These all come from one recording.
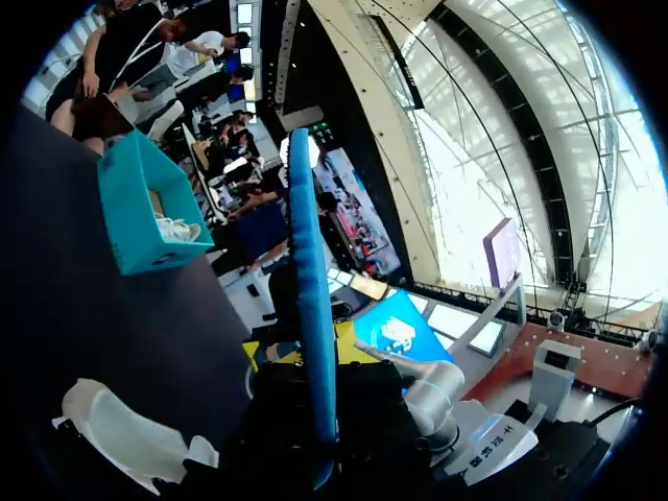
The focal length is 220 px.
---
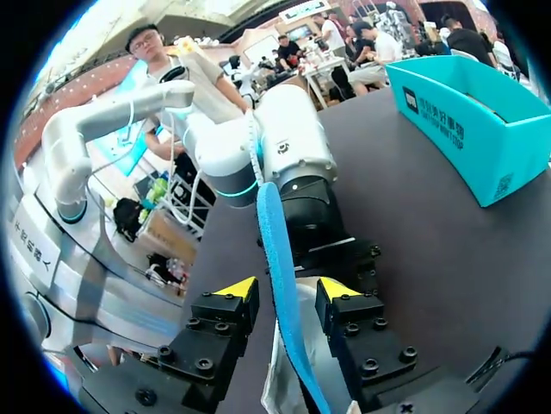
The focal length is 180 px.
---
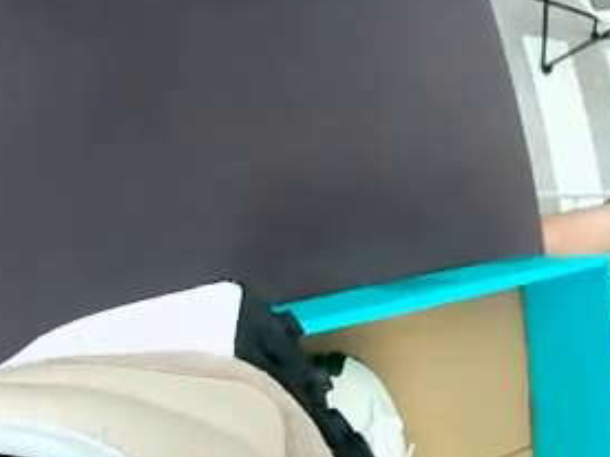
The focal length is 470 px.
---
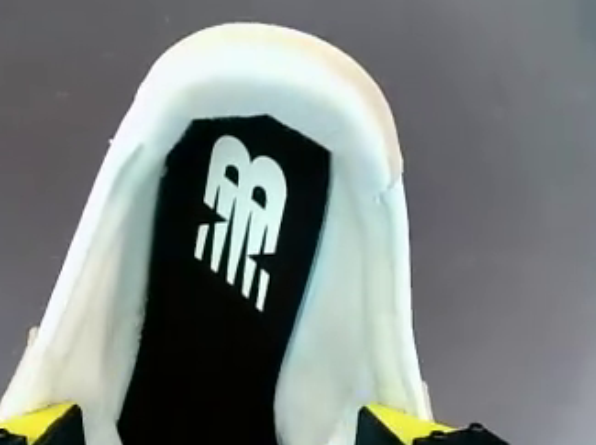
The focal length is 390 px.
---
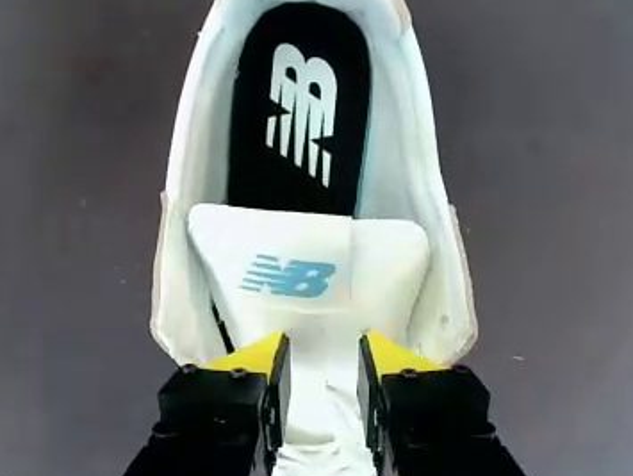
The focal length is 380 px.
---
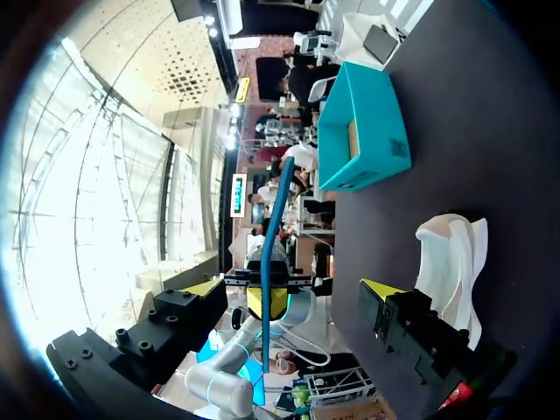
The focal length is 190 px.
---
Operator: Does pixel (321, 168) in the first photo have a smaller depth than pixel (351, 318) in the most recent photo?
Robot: No
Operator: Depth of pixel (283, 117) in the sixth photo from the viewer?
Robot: Approximately 4.64 m
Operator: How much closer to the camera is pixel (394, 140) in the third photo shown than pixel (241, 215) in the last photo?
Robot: 6.65 m
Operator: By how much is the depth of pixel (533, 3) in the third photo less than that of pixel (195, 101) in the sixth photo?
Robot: 3.33 m
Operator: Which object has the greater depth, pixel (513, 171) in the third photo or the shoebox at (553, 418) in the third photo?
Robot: Pixel (513, 171) in the third photo
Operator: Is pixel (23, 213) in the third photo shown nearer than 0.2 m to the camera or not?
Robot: No
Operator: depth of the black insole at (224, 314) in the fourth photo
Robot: Approximately 0.14 m
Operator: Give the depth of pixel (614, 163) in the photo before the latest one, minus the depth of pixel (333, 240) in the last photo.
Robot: -2.39 m
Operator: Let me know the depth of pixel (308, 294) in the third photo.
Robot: Approximately 0.41 m
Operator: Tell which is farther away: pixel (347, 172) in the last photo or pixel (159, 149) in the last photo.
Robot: Pixel (159, 149) in the last photo
